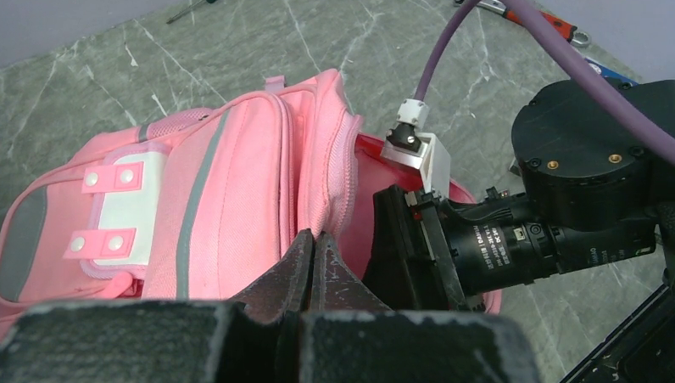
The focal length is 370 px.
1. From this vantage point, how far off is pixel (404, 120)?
Pixel (404, 120) is at a depth of 278 mm.
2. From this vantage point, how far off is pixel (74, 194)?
Pixel (74, 194) is at a depth of 329 mm.
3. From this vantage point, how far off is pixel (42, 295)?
Pixel (42, 295) is at a depth of 295 mm.
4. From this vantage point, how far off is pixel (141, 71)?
Pixel (141, 71) is at a depth of 507 mm.
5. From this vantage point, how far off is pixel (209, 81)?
Pixel (209, 81) is at a depth of 503 mm.
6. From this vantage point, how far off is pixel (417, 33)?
Pixel (417, 33) is at a depth of 560 mm.
